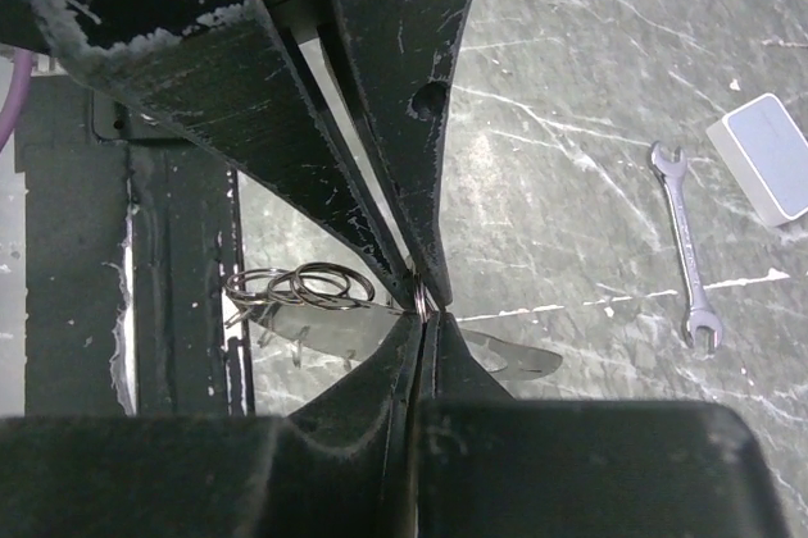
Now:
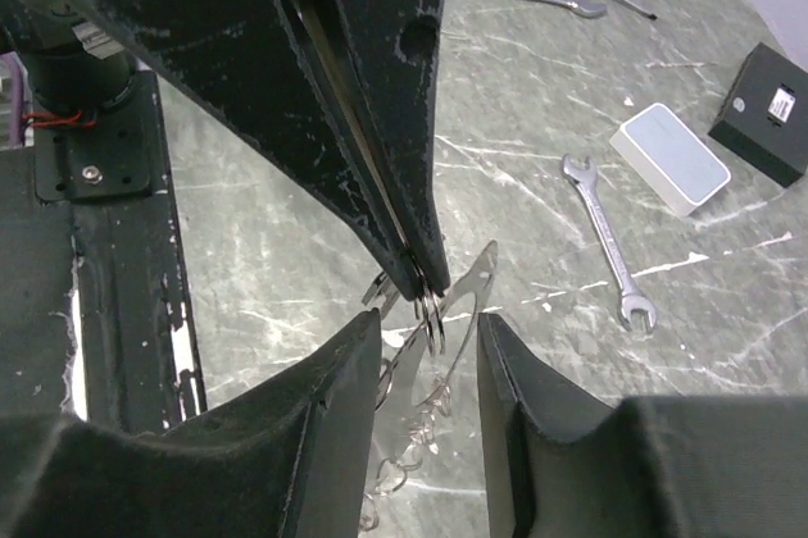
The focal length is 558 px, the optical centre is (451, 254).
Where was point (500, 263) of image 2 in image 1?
[568, 257]
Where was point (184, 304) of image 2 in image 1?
[236, 266]
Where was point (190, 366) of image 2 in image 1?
[238, 334]
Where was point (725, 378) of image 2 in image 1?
[781, 410]
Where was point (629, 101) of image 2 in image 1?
[735, 85]
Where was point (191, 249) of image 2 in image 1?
[248, 206]
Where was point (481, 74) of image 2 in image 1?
[577, 35]
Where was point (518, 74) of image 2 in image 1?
[618, 39]
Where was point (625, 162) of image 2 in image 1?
[719, 156]
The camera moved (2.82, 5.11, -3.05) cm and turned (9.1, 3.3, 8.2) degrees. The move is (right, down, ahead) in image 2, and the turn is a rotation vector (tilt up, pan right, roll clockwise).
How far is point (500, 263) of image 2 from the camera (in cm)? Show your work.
Same point in image 1: (568, 257)
Lens distortion: small
Corrected for the turn = (568, 257) rotated by (-9.1, -3.3, -8.2) degrees = (542, 331)
Shift in y = 331 - 263 = 68 px
Pixels from centre = 331 - 254 = 77 px
Depth = (focal length * move down - pixels from centre * move ahead) / shift = (558 * 5.11 - 77 * (-3.05)) / 68 = (2851.38 - (-234.85)) / 68 = 3086.23 / 68 = 45.4 cm
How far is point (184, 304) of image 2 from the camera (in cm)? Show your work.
Same point in image 1: (236, 266)
Lens distortion: small
Corrected for the turn = (236, 266) rotated by (-9.1, -3.3, -8.2) degrees = (204, 391)
Shift in y = 391 - 304 = 87 px
Pixels from centre = 391 - 254 = 137 px
Depth = (focal length * move down - pixels from centre * move ahead) / shift = (558 * 5.11 - 137 * (-3.05)) / 87 = (2851.38 - (-417.85)) / 87 = 3269.23 / 87 = 37.6 cm
